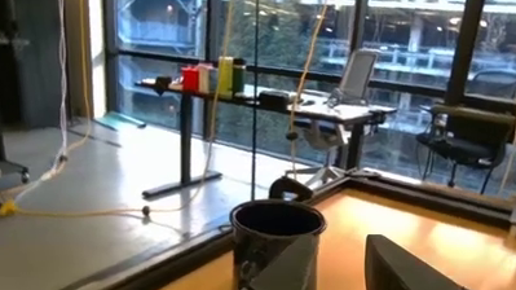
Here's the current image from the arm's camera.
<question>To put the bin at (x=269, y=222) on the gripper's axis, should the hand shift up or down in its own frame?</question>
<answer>It's down in the gripper's frame.</answer>
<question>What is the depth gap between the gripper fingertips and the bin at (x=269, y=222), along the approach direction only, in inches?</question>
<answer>About 13.3 inches, forward only.</answer>
